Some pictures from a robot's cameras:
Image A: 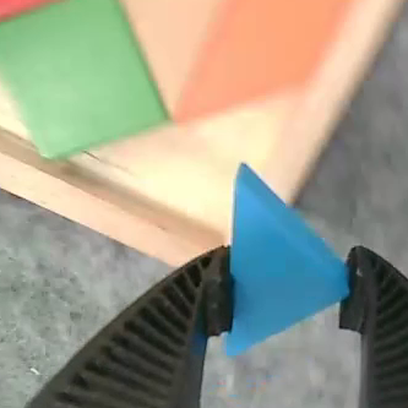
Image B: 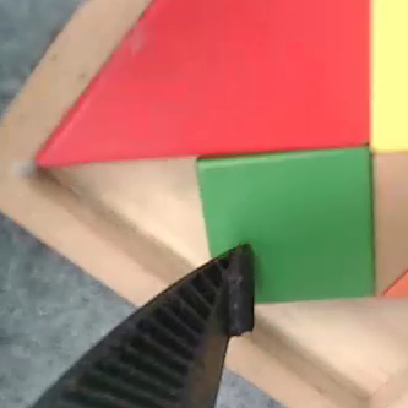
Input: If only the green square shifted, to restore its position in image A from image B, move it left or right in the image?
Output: left
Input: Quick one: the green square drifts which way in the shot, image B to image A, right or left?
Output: left
